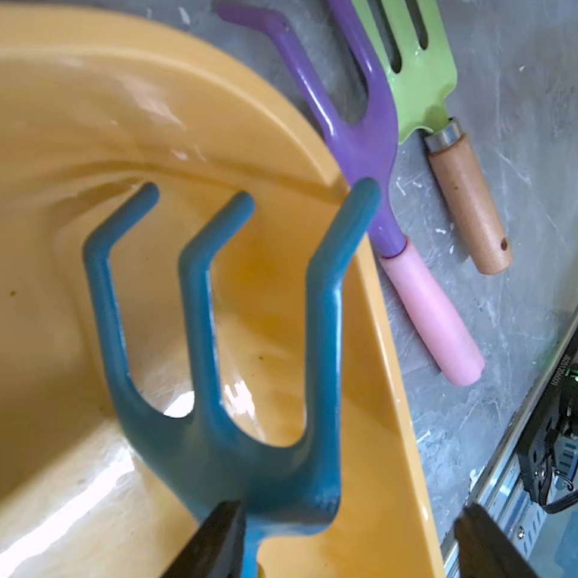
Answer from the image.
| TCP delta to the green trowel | right 0.040 metres, up 0.094 metres and forward 0.171 metres |
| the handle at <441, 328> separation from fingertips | 0.135 metres |
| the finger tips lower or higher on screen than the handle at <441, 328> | lower |
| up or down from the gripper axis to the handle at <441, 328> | down |
